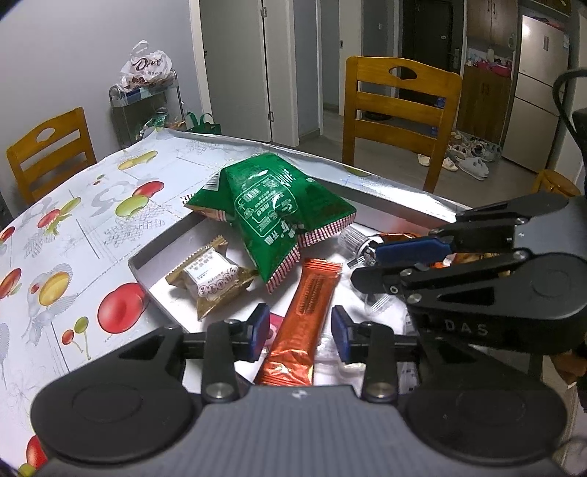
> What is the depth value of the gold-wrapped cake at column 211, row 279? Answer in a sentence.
The gold-wrapped cake at column 211, row 279 lies at roughly 186 mm from the camera.
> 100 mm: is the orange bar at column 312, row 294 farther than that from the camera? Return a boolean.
True
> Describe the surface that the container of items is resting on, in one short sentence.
It is resting on a white table covering printed with red, yellow and green fruit-like shapes.
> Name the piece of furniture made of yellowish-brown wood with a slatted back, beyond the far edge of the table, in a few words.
A wooden chair
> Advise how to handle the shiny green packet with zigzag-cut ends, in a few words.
Grip it gently to avoid crushing it
